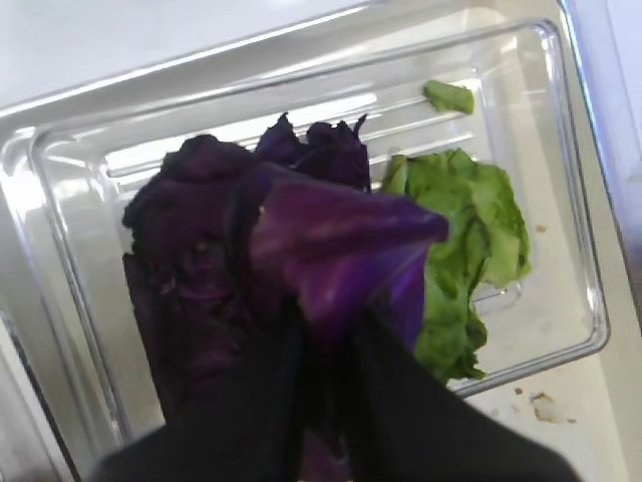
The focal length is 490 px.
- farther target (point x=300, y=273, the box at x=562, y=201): The box at x=562, y=201.
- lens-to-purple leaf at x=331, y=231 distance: 3.9 inches.
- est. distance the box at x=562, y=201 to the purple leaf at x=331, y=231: 7.3 inches.
